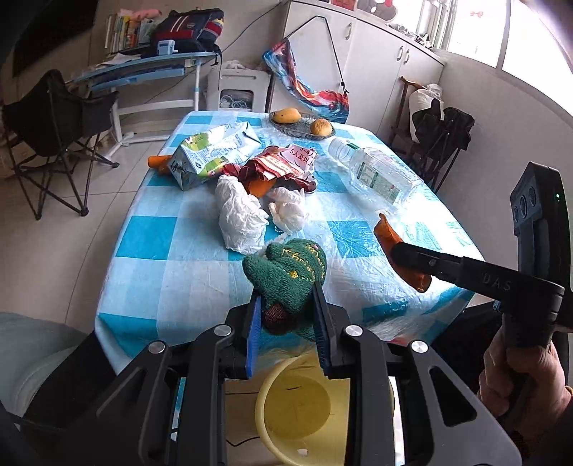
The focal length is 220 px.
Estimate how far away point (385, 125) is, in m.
1.35
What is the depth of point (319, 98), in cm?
111.3
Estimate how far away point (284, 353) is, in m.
0.18
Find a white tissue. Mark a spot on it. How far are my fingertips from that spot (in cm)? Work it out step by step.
Where the fingertips would meet: at (284, 290), depth ≈ 13.1 cm
White tissue: at (289, 212), depth ≈ 22.0 cm
Ahead = object depth - fingertip depth = 22.0 - 13.1 = 8.9 cm
Right of the fingertips ≈ 0.5 cm
Down from the fingertips ≈ -5.5 cm
Straight-line distance = √(ahead² + right² + down²) = √(8.9² + 0.5² + (-5.5)²) = 10.5 cm
